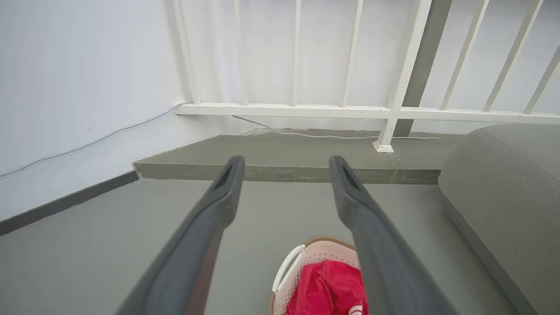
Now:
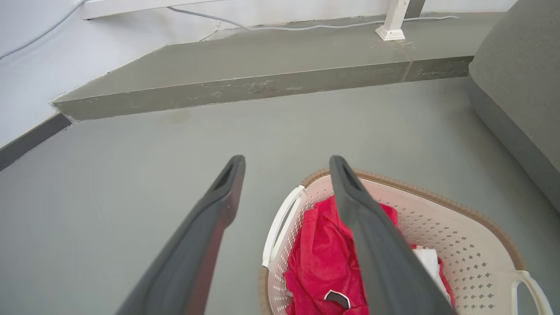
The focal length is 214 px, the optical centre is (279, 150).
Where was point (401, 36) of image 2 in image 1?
[391, 150]
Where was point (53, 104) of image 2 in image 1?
[133, 163]
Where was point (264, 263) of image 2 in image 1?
[273, 289]
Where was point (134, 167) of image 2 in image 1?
[181, 219]
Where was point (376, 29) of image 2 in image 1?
[372, 143]
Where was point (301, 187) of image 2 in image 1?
[302, 245]
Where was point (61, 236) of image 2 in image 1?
[117, 262]
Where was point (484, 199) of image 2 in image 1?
[450, 285]
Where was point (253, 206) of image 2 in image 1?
[265, 263]
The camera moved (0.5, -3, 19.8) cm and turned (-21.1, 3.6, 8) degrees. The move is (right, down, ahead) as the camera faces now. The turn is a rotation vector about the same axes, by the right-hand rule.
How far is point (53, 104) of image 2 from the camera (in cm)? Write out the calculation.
Match in image 1: (133, 163)
Lens distortion: too large to triangulate
Depth ≈ 56.3 cm
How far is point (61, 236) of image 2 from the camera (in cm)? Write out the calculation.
Match in image 1: (117, 262)
Lens distortion: too large to triangulate
Depth ≈ 41.7 cm
